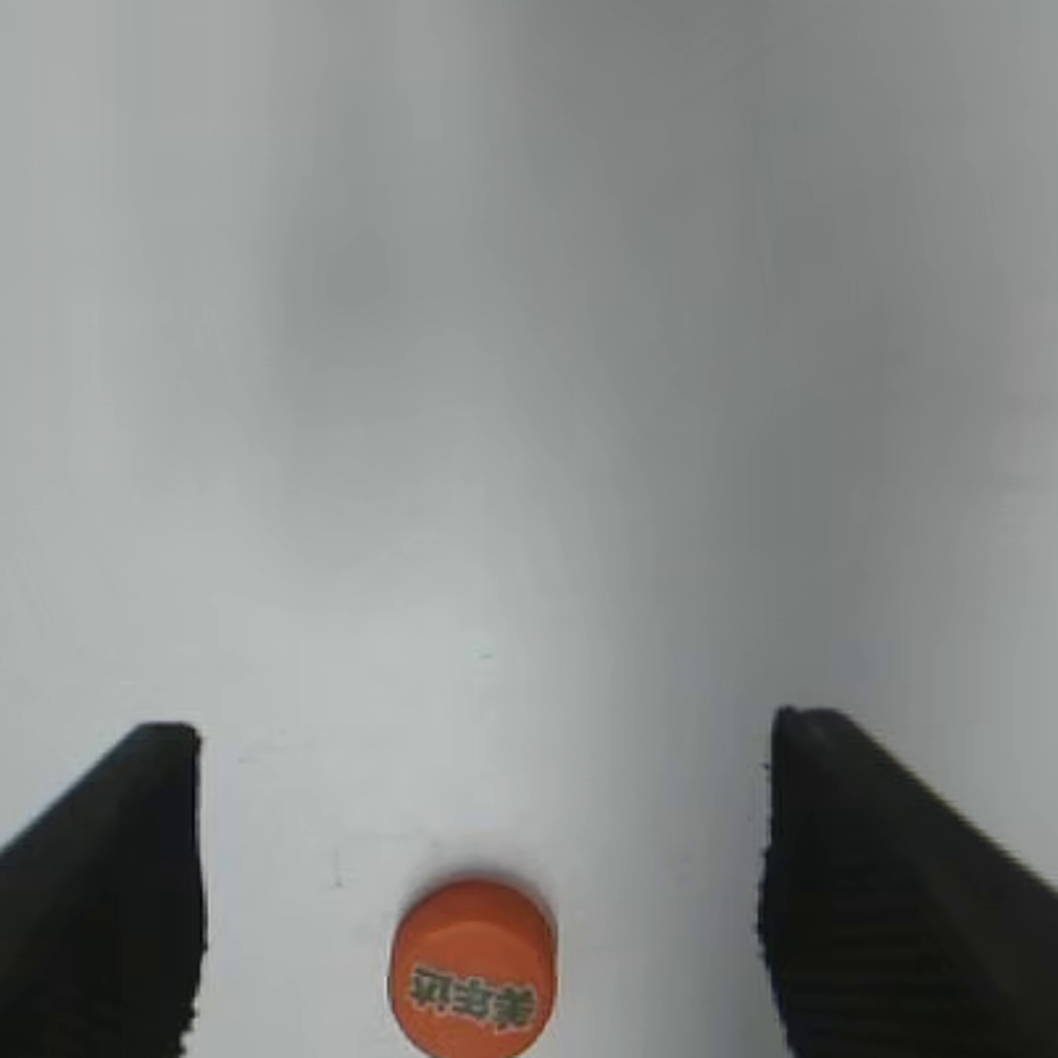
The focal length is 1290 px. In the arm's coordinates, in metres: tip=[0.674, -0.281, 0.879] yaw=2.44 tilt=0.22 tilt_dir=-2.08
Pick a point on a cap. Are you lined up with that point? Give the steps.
Cap: pixel (475, 969)
Where the gripper would land: (501, 587)
Gap right in the picture ≈ -0.004 m
Gap up in the picture ≈ -0.064 m
Picture right, in the arm's axes = (cos(yaw), sin(yaw)) = (cos(2.44), sin(2.44)) = (-0.764, 0.645)
Picture up, in the arm's axes = (-sin(yaw), cos(yaw)) = (-0.645, -0.764)
Move = gap right · picture right + gap up · picture up = -0.004 · (-0.764, 0.645) + (-0.064) · (-0.645, -0.764) = (0.044, 0.046) m
New position = tip + move = (0.674, -0.281) + (0.044, 0.046) = (0.718, -0.235) m
Length of the move = √(0.044² + 0.046²) = 0.064 m
Lined up (within 0.02 m)? 0.064 ≥ 0.02, so no
